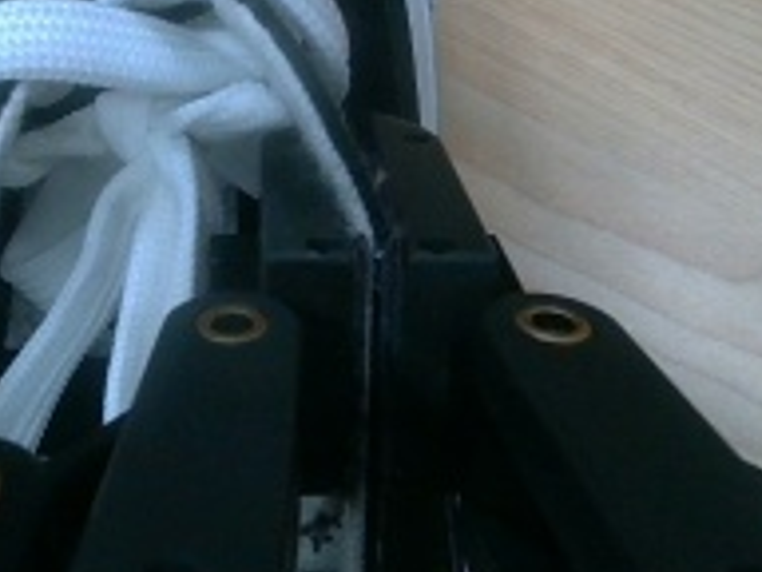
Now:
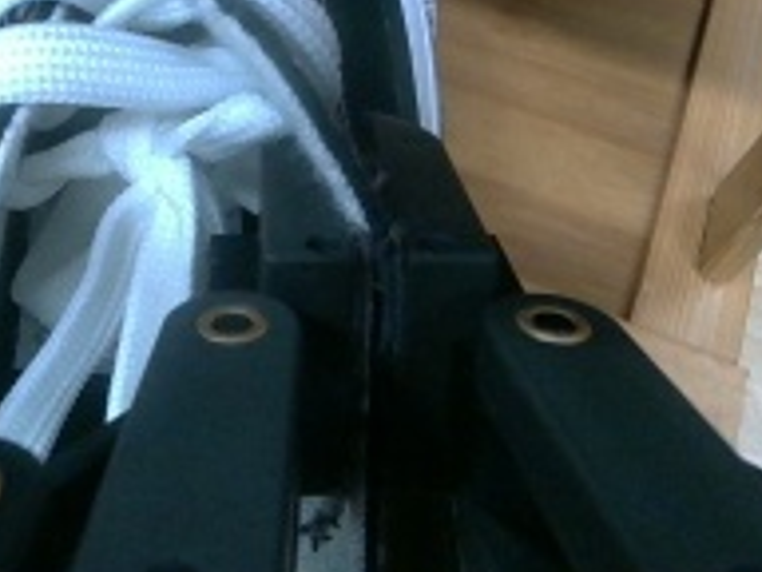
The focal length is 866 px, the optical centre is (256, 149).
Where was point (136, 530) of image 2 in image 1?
on the gripper
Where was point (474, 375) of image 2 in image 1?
on the gripper
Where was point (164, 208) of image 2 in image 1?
moved
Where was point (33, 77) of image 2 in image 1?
moved
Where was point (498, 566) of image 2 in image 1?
on the gripper
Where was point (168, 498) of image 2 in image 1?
on the gripper
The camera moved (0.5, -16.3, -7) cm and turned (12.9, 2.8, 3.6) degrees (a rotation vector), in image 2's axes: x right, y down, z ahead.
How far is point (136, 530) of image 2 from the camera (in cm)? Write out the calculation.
Same point in image 1: it moves with the camera, so can't triangulate
Estimated depth ≈ 5.3 cm
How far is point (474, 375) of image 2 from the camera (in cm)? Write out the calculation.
Same point in image 1: it moves with the camera, so can't triangulate
Estimated depth ≈ 7.5 cm
